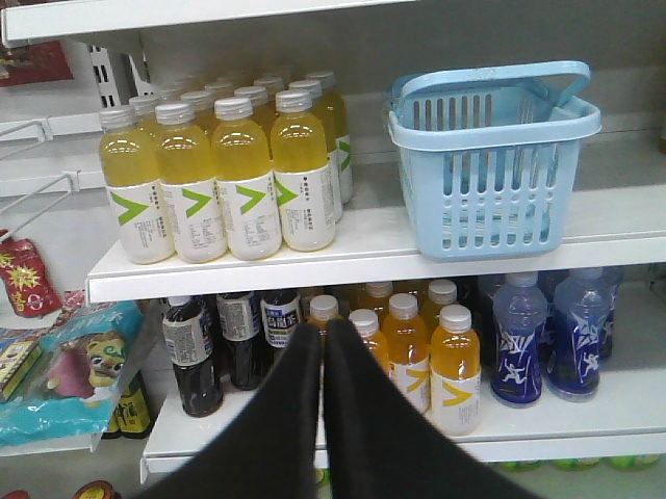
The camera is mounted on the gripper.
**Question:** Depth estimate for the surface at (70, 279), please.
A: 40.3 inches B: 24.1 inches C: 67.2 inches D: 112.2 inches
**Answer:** A

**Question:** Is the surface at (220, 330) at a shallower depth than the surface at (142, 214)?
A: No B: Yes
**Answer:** A

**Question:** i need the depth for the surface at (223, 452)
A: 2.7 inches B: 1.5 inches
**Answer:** A

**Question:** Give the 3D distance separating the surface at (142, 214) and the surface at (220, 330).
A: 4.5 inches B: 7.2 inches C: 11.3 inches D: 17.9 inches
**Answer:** C

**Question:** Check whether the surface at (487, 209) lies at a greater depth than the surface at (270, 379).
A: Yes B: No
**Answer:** A

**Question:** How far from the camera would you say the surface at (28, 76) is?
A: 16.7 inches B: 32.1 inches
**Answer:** B

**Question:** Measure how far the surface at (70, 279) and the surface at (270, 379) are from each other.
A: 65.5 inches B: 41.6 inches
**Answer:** B

